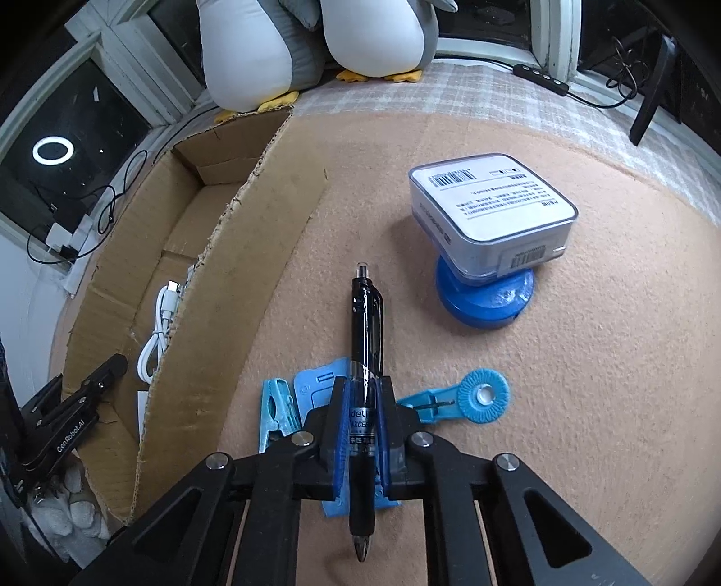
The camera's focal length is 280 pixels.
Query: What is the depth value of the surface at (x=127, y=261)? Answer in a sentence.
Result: That's 18.1 centimetres.
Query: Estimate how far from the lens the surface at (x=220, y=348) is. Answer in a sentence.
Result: The surface at (x=220, y=348) sits about 12.3 centimetres away.
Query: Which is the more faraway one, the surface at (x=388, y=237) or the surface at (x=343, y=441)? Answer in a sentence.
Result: The surface at (x=388, y=237) is more distant.
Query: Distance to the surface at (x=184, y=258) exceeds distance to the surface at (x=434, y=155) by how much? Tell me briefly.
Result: 2.6 centimetres, approximately.
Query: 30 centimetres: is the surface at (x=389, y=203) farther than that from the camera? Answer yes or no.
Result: No
